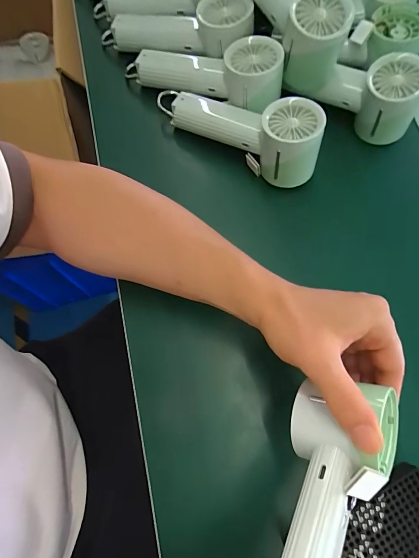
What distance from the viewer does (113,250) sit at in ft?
0.946

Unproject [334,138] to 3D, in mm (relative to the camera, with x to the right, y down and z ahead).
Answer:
(161, -168, 426)

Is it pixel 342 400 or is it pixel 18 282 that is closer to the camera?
pixel 342 400

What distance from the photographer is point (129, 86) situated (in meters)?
0.461

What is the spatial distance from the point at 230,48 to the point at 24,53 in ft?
2.274

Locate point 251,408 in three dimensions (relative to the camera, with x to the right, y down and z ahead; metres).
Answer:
(0.043, 0.132, 0.290)

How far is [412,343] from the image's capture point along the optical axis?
0.518m

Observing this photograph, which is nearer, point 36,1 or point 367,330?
point 367,330

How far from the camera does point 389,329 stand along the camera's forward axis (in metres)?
0.210

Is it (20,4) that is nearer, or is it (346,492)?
(346,492)

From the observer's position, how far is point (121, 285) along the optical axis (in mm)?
340

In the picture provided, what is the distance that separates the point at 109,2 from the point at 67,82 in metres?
0.110

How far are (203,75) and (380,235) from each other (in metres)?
0.347

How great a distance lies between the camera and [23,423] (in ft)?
0.963

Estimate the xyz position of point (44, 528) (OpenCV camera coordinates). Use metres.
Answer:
(-0.166, 0.257, 0.291)

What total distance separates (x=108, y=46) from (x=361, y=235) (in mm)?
447

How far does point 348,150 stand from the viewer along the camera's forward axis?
1.428 feet

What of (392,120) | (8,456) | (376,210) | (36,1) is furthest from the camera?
(36,1)

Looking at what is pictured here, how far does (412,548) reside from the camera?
0.225 metres

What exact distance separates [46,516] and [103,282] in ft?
2.631

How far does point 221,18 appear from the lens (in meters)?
0.407

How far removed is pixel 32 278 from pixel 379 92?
0.945m

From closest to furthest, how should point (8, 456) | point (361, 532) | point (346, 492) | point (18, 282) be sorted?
point (346, 492) < point (361, 532) < point (8, 456) < point (18, 282)
